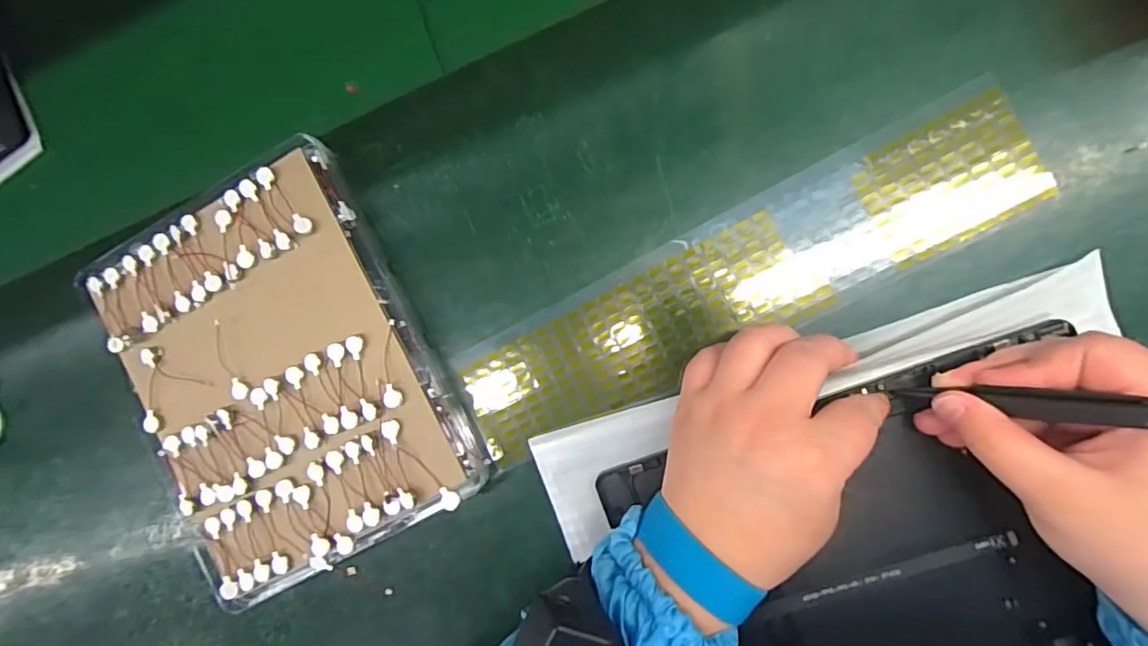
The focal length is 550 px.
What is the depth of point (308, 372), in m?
0.29
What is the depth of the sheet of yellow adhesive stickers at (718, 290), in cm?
28.5
